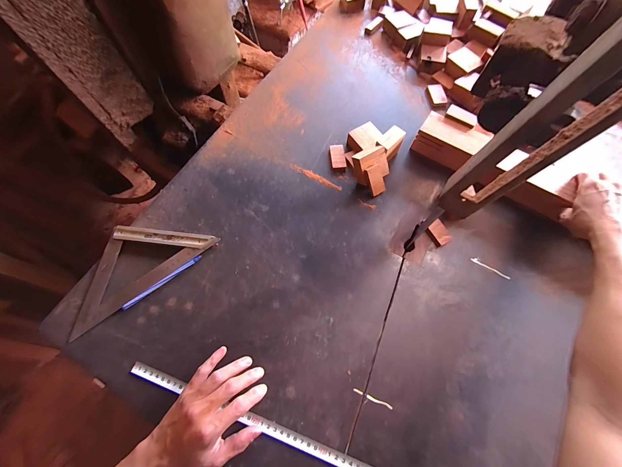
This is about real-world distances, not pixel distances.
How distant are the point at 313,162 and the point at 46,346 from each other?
126.0 cm

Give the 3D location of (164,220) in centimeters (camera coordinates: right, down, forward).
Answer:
(-26.8, -2.4, 48.8)

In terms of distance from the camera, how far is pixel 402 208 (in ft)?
1.638

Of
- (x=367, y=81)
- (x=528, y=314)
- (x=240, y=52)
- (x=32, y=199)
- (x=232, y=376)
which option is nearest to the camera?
(x=232, y=376)

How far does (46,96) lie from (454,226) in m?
1.209

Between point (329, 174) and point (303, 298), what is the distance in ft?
0.804

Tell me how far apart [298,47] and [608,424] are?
817 millimetres

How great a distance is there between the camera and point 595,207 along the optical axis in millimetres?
378

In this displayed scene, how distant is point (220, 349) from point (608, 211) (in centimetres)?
57.1

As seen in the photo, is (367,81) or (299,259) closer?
(299,259)

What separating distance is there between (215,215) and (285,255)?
0.154 metres

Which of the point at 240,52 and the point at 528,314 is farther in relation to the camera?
the point at 240,52

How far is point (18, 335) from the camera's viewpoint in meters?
0.951

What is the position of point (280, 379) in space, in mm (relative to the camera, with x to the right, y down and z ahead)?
(-45, 215, 395)

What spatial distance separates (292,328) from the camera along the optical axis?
0.422 metres

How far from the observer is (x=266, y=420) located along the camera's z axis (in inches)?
14.81

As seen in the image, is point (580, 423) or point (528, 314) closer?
point (580, 423)

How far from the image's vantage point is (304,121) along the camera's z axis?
23.01 inches

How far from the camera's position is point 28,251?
1030 mm

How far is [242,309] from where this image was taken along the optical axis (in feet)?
1.413

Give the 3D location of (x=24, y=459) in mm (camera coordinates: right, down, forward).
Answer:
(-1068, 842, 996)

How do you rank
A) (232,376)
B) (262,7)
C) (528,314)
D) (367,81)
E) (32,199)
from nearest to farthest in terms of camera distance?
(232,376), (528,314), (367,81), (32,199), (262,7)

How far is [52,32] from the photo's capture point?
0.452 metres
